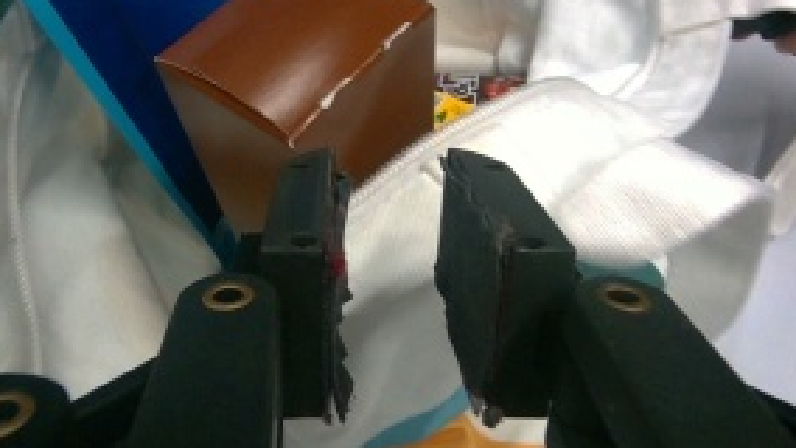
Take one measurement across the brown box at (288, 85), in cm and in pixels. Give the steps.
Physical size ≈ 7.4 cm
Endpoints: (189, 133), (433, 18)
Size in pixels = √((433 - 189)² + (133 - 18)²) = 270 px
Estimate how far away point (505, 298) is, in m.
0.077
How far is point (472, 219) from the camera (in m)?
0.089
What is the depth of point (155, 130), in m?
0.192
